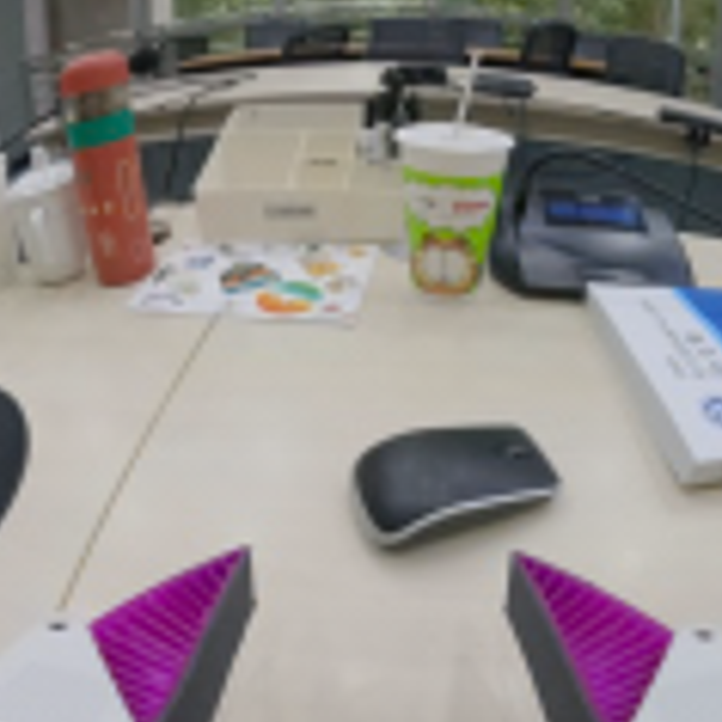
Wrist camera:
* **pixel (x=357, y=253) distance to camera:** 514 mm
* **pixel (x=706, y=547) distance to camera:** 235 mm
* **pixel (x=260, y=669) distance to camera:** 201 mm
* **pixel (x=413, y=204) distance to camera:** 392 mm
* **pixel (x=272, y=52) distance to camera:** 3156 mm
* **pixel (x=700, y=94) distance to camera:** 3319 mm
